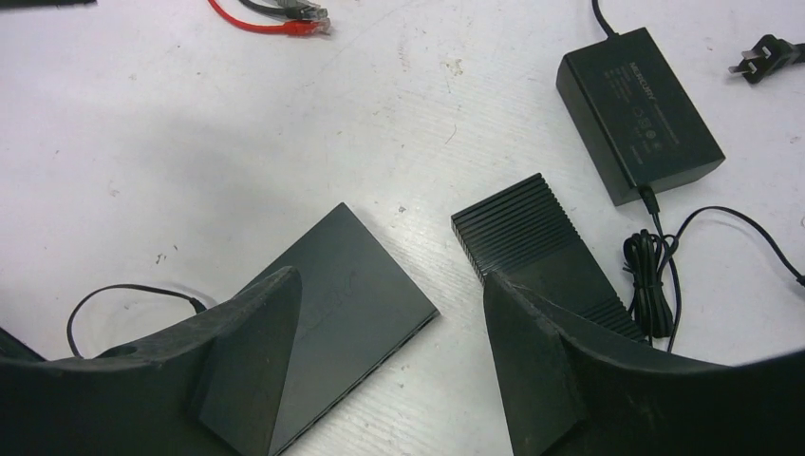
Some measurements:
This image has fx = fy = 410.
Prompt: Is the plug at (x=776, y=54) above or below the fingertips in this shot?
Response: above

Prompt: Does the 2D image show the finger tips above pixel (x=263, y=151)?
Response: no

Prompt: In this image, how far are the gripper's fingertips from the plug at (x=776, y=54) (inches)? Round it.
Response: 12

